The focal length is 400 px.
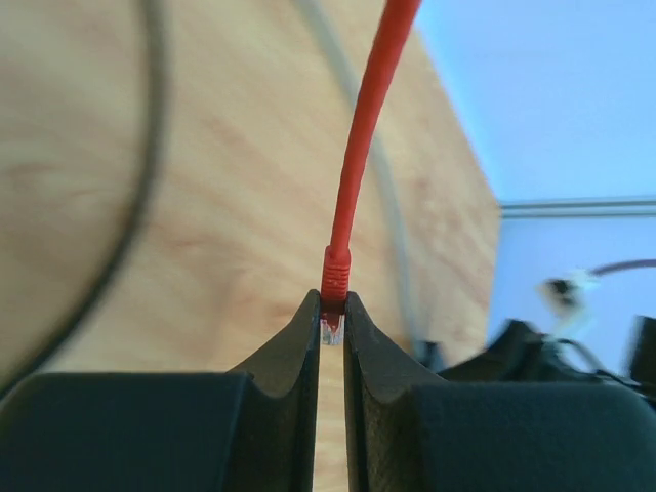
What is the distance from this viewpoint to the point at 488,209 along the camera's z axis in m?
0.70

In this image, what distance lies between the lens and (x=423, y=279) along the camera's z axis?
46.6 cm

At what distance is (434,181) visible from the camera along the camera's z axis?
485mm

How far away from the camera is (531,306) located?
73.7 cm

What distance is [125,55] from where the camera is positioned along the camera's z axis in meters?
0.17

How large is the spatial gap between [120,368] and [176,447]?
0.568ft

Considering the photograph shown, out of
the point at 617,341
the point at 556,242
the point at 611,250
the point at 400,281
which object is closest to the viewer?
the point at 400,281

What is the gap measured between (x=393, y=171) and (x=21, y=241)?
0.31 metres

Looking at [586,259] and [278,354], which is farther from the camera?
[586,259]

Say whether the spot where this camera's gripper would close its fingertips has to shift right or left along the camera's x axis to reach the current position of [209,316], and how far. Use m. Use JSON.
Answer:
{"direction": "left", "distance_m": 0.067}

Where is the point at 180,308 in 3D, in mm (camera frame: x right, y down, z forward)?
(-78, 30, 202)

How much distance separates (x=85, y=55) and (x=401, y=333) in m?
0.35

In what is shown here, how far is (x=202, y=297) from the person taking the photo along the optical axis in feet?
0.70

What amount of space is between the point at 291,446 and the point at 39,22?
177mm

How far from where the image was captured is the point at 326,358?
1.015 feet

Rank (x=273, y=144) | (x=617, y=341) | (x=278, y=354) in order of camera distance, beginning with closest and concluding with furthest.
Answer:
1. (x=278, y=354)
2. (x=273, y=144)
3. (x=617, y=341)

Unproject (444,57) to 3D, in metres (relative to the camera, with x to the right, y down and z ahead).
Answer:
(0.132, -0.231, 0.480)

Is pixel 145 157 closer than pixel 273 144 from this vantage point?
Yes

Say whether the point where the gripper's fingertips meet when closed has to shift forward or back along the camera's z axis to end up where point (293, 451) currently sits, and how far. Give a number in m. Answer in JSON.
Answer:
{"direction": "back", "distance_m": 0.083}

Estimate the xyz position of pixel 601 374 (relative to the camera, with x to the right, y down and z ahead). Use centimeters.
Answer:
(22.4, 10.6, 33.2)

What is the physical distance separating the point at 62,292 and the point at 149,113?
0.287 feet

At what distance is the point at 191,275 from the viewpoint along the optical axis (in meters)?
0.21

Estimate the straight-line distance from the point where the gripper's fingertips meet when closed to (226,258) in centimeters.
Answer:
9.8

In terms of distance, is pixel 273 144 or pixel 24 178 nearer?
pixel 24 178

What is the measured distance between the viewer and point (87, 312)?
16.4cm

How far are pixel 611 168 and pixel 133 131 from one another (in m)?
0.69

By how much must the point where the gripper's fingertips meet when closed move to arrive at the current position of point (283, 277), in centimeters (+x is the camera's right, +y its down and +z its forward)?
(-3.3, -0.2, 11.6)
